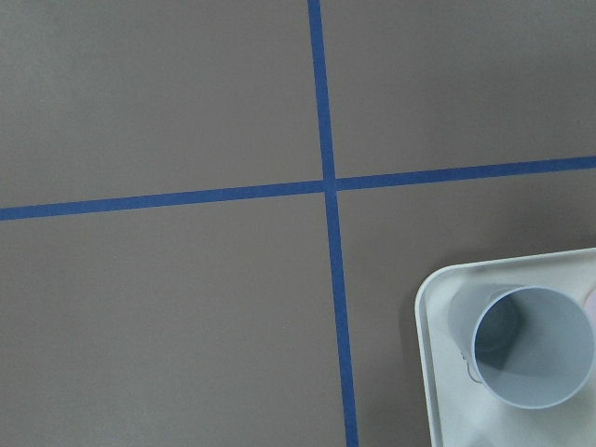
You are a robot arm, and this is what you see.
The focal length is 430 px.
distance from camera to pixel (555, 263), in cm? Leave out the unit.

34.6

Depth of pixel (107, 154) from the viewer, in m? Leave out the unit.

0.353

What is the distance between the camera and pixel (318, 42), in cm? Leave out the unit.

35.1

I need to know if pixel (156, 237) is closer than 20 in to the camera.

yep

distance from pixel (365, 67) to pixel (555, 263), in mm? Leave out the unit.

219

